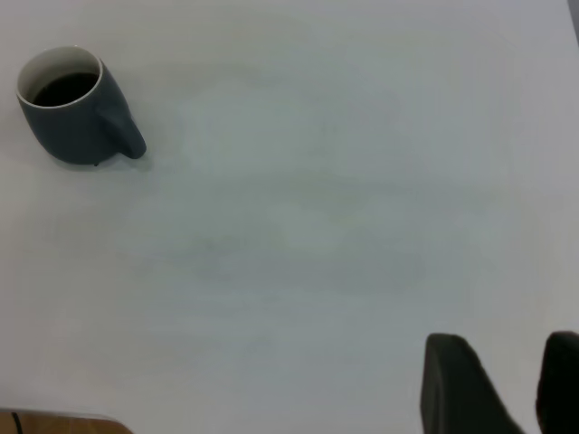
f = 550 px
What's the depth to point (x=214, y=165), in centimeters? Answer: I'd estimate 56.8cm.
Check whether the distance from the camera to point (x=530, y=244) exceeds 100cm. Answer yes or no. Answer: no
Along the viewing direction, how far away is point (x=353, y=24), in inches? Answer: Estimated at 26.1in.
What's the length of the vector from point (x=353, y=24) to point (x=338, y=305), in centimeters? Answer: Approximately 35.5cm.
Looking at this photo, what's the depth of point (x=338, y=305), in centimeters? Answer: Its depth is about 49.6cm.
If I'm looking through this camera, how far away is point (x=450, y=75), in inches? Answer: Around 24.6in.
